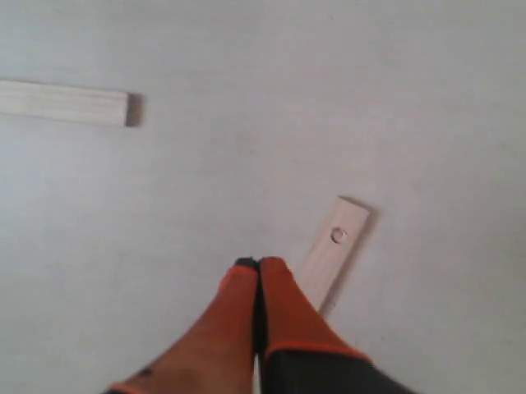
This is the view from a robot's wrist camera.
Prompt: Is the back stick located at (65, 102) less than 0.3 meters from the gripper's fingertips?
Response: yes

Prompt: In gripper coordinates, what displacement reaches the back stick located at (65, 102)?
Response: left: 0.101 meters, up: 0.036 meters and forward: 0.113 meters

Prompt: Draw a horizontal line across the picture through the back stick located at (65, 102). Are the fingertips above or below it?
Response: below

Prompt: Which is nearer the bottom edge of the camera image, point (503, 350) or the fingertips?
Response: point (503, 350)

